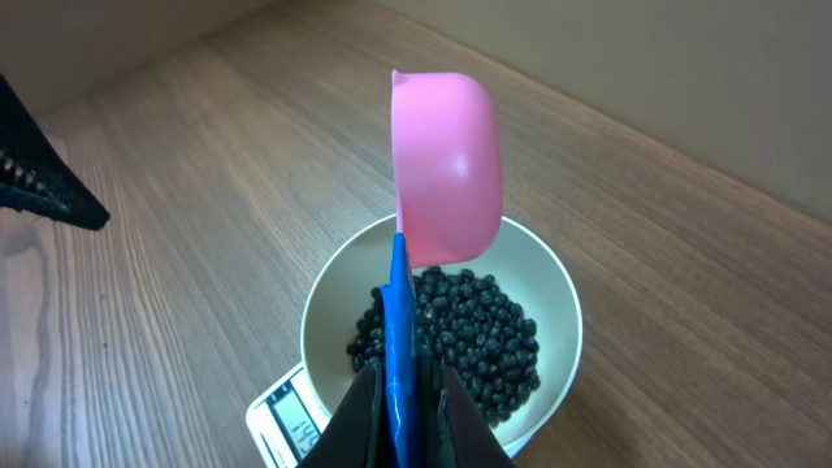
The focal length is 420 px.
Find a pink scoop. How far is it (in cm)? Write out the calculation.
Position in the image: (443, 125)
Edges: (395, 169), (500, 162)
Size in pixels = √((500 - 395)² + (169 - 162)²) = 105 px
Real size ≈ 3.1 cm
Distance = focal length · real size / size in pixels = 420 · 3.1 / 105 = 12.4 cm
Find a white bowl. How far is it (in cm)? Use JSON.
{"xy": [521, 261], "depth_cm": 29.1}
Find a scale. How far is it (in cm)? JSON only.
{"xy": [287, 420], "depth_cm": 31.5}
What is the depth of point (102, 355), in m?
0.40
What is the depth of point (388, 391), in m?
0.08
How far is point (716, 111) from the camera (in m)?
0.38
